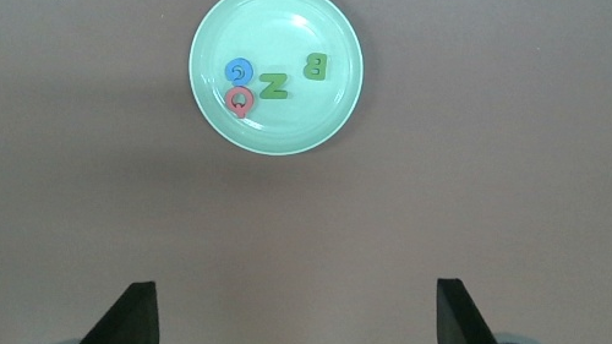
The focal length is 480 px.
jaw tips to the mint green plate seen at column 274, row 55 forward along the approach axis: 16 in
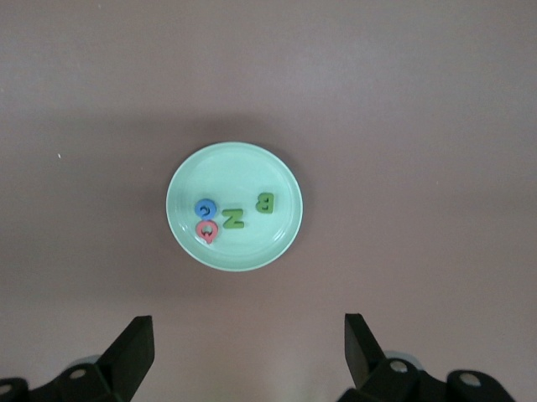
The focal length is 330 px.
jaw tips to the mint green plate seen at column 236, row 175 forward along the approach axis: 13 in
